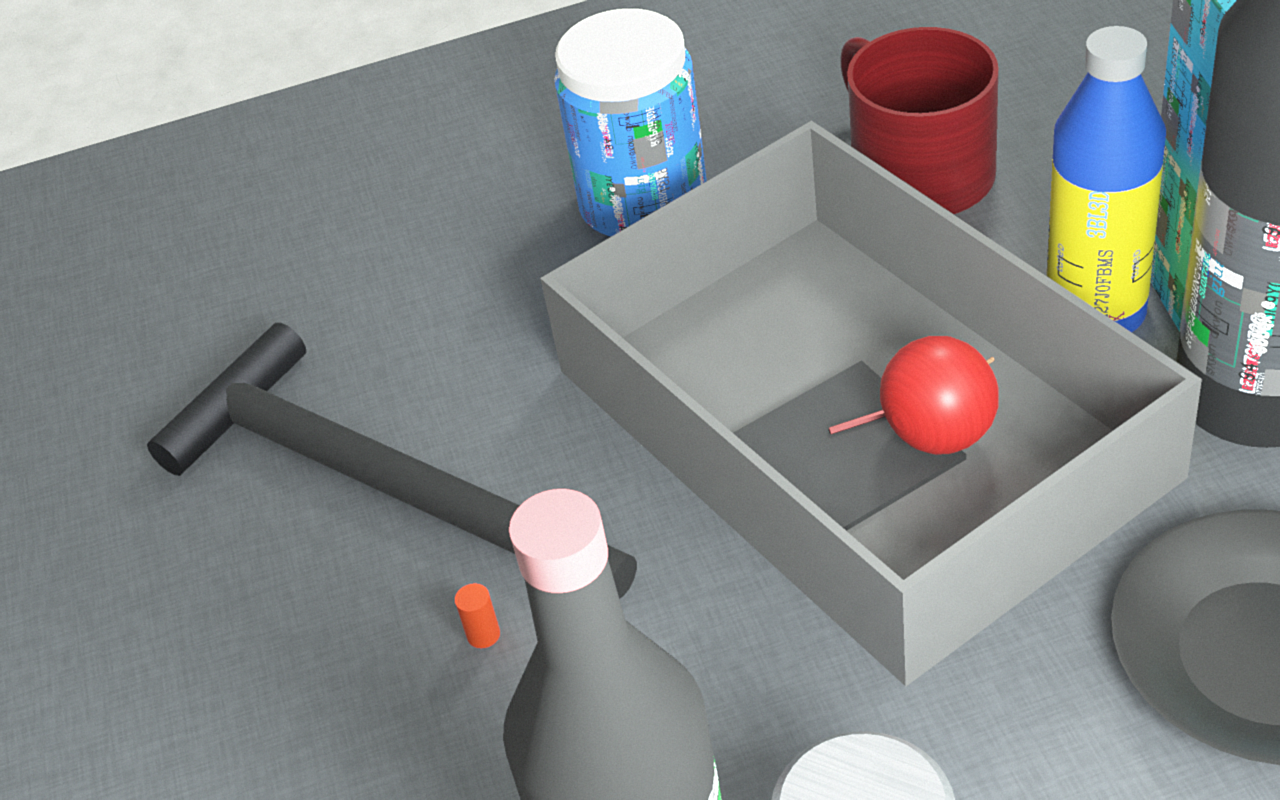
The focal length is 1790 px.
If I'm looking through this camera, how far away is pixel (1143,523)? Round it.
93 cm
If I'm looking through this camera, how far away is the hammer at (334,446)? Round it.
101 cm
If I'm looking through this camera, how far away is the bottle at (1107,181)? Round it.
94 cm
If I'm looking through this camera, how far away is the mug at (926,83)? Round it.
115 cm
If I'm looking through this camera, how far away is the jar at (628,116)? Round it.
106 cm
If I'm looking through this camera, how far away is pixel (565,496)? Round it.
59 cm
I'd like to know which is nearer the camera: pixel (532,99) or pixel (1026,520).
Pixel (1026,520)
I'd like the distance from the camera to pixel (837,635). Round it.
91 cm
